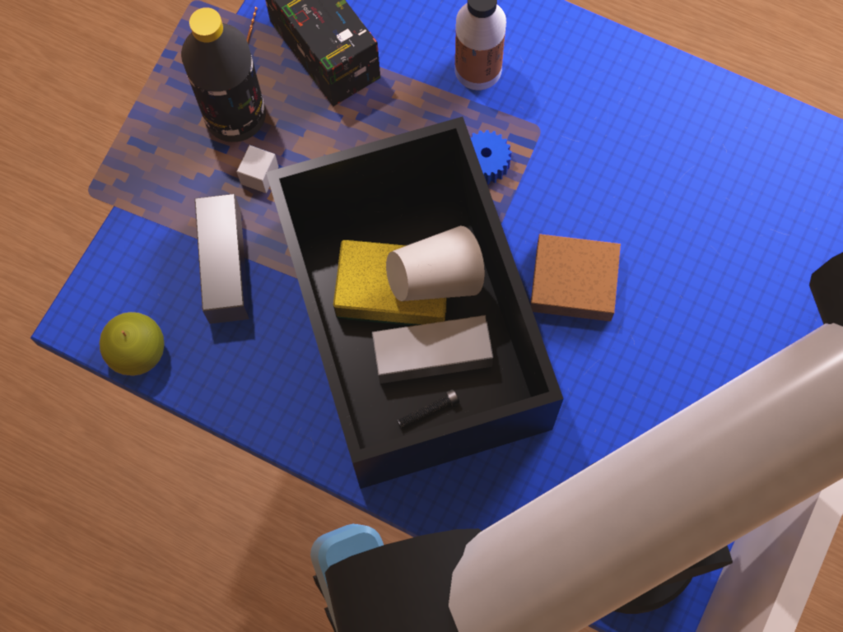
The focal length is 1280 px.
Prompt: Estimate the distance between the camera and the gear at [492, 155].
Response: 4.4 feet

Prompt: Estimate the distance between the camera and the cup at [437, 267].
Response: 4.0 feet

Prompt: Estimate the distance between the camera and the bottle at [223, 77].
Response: 4.1 feet

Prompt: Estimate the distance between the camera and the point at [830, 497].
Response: 3.1 feet

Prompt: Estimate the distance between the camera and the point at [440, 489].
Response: 4.1 feet

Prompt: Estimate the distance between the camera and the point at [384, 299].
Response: 4.2 feet

